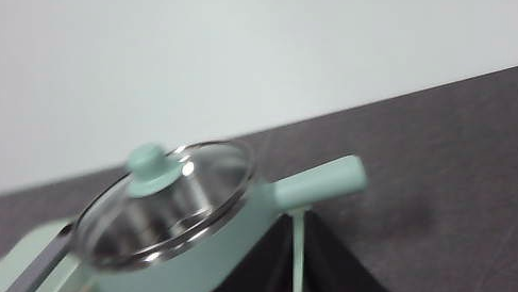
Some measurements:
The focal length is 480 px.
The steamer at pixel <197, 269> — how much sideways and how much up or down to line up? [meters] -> left: 0.07 meters, down: 0.15 meters
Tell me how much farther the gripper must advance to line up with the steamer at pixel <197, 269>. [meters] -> 0.17 meters
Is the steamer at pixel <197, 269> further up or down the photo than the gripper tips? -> down
